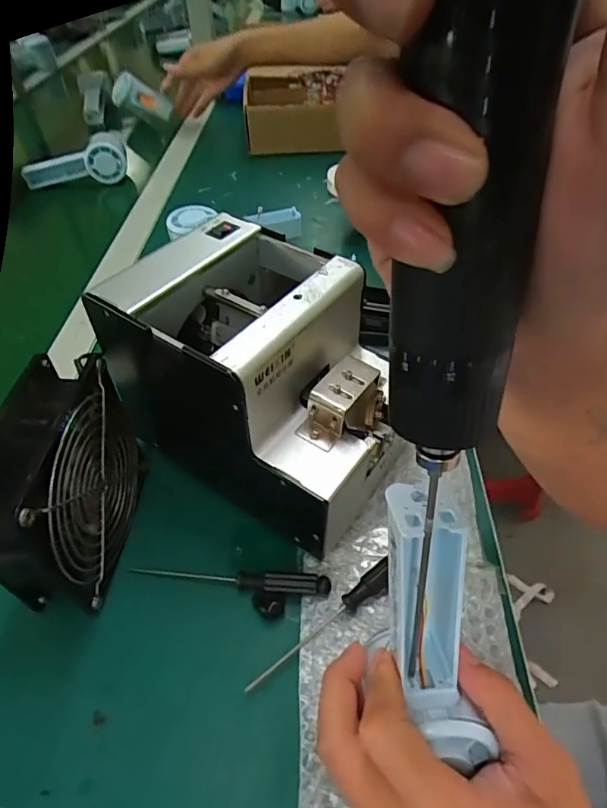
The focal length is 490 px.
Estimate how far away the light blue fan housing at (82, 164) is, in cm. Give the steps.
Edges: (21, 168), (127, 162)
Physical span across the view ≈ 16.2 cm
Span in pixels = √((127 - 21)² + (168 - 162)²) = 106 px
Distance from the camera = focal length × physical span / span in pixels = 490 × 16.2 / 106 = 74.9 cm
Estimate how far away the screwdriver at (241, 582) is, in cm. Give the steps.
Edges: (132, 573), (331, 586)
Physical span across the view ≈ 12.8 cm
Span in pixels = √((331 - 132)² + (586 - 573)²) = 199 px
Distance from the camera = focal length × physical span / span in pixels = 490 × 12.8 / 199 = 31.5 cm
